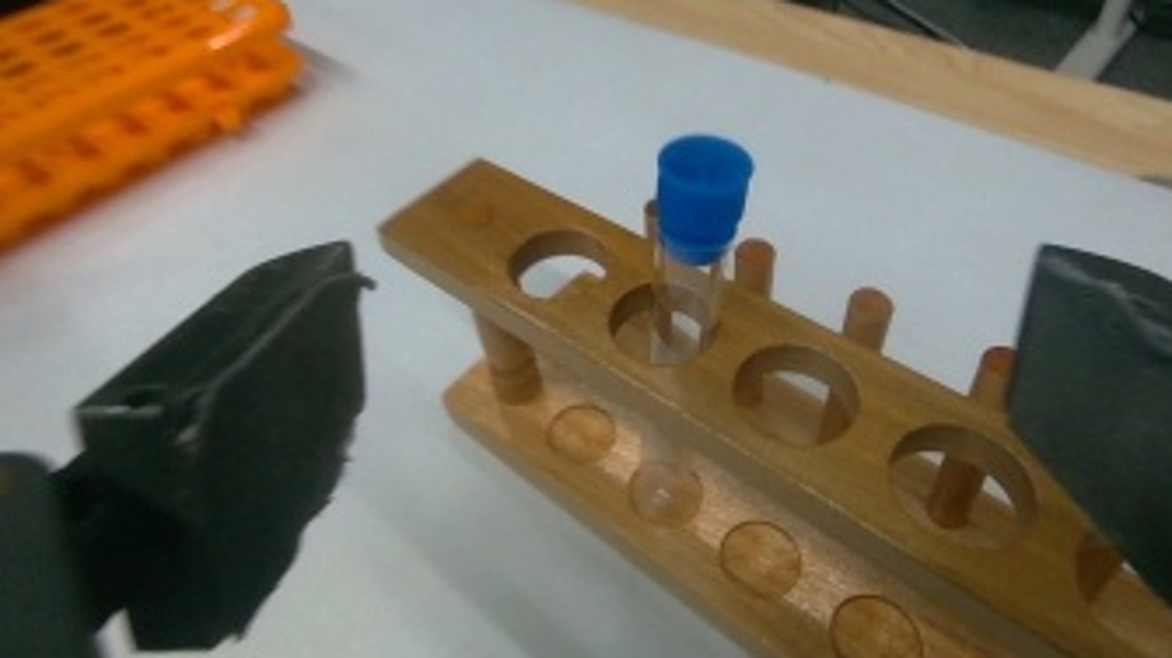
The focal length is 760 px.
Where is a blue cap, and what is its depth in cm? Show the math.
Pixel: (704, 162)
Endpoints: (704, 138), (704, 264)
Size in pixels = 264 - 138 = 126 px
Actual size ≈ 2.2 cm
Depth = focal length * actual size / size in pixels = 760 * 2.2 / 126 = 13.3 cm
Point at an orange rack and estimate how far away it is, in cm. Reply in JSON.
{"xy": [50, 103], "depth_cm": 32.3}
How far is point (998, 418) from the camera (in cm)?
13.2
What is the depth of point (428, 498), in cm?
22.4
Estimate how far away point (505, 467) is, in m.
0.23
